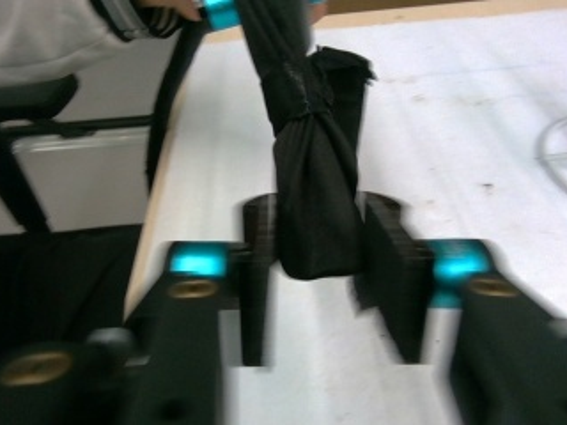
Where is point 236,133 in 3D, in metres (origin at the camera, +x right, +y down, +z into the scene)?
(-0.045, -0.075, 0.368)

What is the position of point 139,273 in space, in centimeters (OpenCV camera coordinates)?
(-10.2, 4.3, 26.9)

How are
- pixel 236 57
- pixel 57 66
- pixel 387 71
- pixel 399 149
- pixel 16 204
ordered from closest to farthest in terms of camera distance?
1. pixel 399 149
2. pixel 57 66
3. pixel 387 71
4. pixel 236 57
5. pixel 16 204

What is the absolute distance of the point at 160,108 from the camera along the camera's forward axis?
1.314ft

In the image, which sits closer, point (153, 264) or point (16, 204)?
point (153, 264)

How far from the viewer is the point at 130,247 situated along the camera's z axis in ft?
1.518

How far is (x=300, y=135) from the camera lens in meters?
0.103

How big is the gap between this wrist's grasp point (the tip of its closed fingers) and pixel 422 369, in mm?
144

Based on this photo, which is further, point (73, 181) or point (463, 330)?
point (73, 181)

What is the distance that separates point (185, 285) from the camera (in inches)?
2.86

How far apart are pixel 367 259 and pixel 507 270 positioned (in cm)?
19.1

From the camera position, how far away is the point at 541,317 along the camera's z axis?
64 mm

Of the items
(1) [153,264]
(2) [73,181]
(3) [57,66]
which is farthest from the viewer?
(2) [73,181]

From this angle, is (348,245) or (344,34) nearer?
(348,245)

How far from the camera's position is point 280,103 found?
0.336 ft

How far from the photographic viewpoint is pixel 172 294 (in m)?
0.069

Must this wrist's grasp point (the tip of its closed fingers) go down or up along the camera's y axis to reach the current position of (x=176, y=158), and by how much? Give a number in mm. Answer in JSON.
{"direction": "up", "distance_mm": 56}

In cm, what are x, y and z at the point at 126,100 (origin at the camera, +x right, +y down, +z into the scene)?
(-65.7, -47.1, 159.7)

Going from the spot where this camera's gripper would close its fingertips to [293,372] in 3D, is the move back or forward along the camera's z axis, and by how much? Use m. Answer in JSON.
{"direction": "forward", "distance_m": 0.102}

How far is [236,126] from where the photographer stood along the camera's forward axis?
37.5 cm

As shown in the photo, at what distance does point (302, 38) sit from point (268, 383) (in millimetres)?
181

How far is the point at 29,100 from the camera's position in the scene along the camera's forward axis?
42.3 centimetres

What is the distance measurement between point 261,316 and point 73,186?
4.448 feet

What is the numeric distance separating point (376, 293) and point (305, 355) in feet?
0.458

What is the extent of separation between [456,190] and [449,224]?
0.036 metres

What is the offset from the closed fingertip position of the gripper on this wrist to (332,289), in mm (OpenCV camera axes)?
(24, 43, 135)

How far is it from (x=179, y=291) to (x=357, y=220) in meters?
0.054
